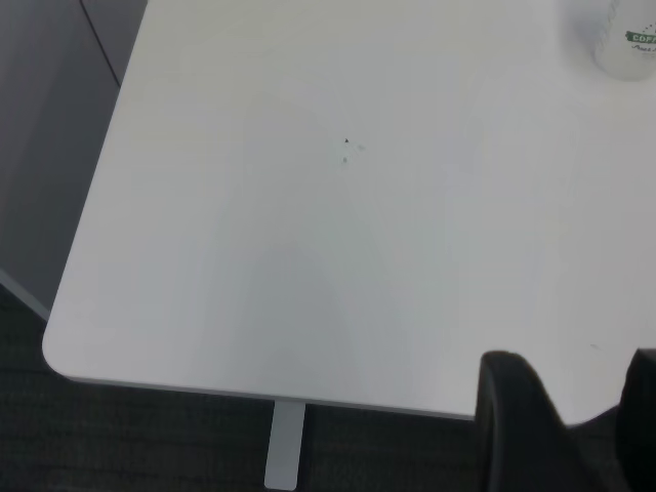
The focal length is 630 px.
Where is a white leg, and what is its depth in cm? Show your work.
Pixel: (281, 476)
Endpoints: (269, 444), (300, 447)
Apparent size = sqrt((300 - 269)^2 + (447 - 444)^2) = 31 px
Physical size ≈ 6.3 cm
Distance = focal length * physical size / apparent size = 630 * 6.3 / 31 = 128.0 cm
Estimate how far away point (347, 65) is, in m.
0.605
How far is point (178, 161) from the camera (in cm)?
56.2
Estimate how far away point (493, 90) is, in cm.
58.7
